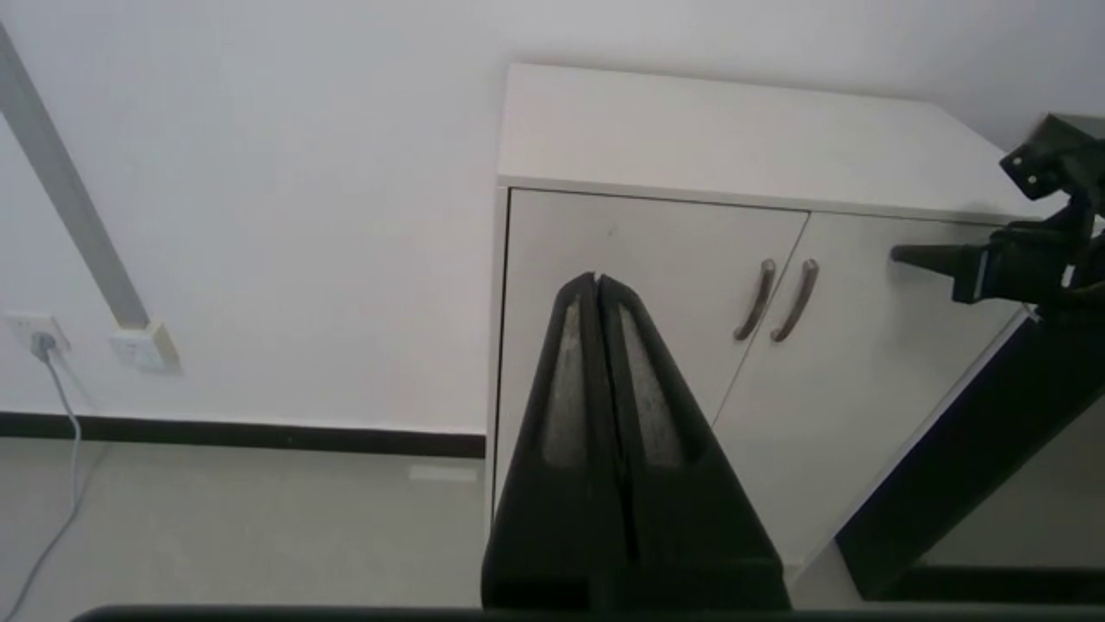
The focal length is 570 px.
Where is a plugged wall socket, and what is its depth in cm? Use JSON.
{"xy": [144, 348], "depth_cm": 76.9}
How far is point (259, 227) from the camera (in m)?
0.674
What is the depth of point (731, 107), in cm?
51.0
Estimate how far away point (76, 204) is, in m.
0.642
